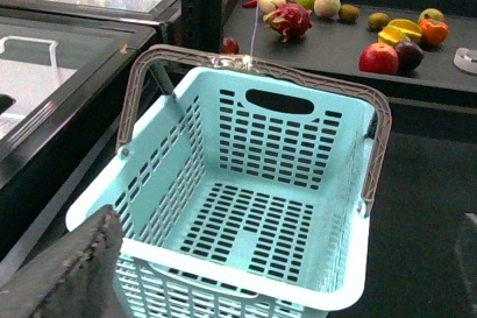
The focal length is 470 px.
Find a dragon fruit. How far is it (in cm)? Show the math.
Position in the image: (290, 19)
Edge pixels: (278, 7), (304, 35)
Size in the image = √((304 - 278)² + (35 - 7)²) = 38 px
Actual size ≈ 11.0 cm
Distance from the camera = focal length × actual size / size in the image = 470 × 11.0 / 38 = 136.1 cm
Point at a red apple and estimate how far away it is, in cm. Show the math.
Position in the image: (379, 59)
Edge pixels: (361, 55), (397, 60)
Size in the image = √((397 - 361)² + (60 - 55)²) = 36 px
Actual size ≈ 9.0 cm
Distance from the camera = focal length × actual size / size in the image = 470 × 9.0 / 36 = 117.5 cm
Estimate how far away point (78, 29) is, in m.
0.932
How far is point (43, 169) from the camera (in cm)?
59.8
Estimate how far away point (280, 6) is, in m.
1.314
